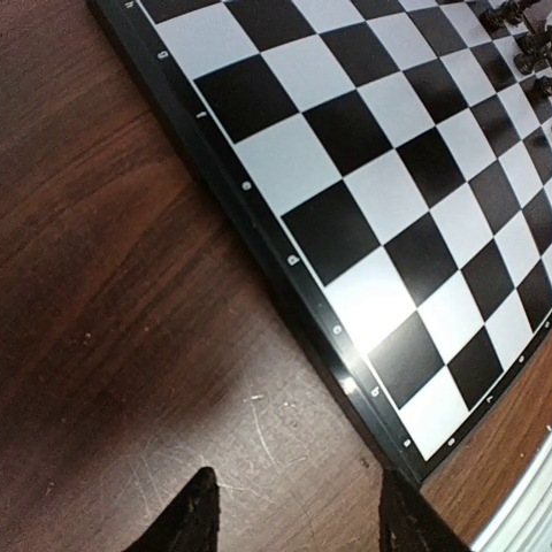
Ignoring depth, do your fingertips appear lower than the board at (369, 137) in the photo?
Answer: Yes
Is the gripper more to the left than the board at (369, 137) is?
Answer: Yes
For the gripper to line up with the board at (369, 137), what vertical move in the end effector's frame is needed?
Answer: Up: 8.1 centimeters
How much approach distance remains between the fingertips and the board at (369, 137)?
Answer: 10.3 centimeters
